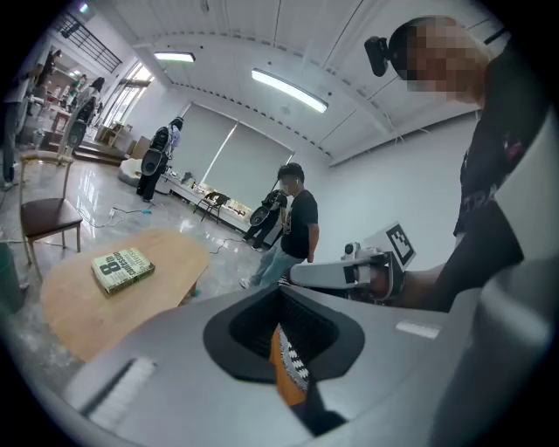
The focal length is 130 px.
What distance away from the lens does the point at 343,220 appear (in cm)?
211.9

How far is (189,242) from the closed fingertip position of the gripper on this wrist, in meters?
1.083

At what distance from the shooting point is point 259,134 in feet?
10.427

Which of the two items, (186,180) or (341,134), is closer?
(341,134)

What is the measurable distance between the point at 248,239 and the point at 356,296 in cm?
308.9

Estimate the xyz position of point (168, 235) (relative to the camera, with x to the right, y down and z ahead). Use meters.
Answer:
(-0.827, 0.111, 0.816)

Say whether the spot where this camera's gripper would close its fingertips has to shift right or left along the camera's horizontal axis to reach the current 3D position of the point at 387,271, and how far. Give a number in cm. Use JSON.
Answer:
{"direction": "right", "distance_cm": 12.7}

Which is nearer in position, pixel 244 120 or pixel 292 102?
pixel 292 102

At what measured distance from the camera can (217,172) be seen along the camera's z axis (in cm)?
323.2

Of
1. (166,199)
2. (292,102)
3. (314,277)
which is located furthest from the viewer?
(166,199)

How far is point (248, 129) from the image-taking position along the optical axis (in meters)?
3.122

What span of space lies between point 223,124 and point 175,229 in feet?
10.113

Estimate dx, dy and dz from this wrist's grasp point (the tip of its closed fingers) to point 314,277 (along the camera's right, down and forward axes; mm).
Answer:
(33, 12, 31)

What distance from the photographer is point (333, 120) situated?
2.035m

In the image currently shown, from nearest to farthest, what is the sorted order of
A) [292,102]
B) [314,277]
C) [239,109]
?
[314,277], [292,102], [239,109]

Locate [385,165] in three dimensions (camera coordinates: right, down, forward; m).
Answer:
(1.662, -0.857, 1.618)

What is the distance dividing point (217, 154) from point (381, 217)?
12.577 ft

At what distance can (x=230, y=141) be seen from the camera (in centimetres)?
312.6

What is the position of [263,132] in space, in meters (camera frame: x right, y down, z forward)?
(-0.394, -2.330, 3.072)

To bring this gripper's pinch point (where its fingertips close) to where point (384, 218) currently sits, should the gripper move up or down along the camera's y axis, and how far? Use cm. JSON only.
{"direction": "up", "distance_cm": 7.7}

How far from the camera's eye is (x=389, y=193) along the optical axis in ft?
4.699

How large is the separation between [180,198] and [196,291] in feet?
9.825

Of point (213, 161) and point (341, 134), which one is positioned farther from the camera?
point (213, 161)

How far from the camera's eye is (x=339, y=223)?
86.00 inches

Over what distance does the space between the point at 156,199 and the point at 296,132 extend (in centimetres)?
367.9

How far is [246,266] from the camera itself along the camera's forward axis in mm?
1989

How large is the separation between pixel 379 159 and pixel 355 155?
802 mm
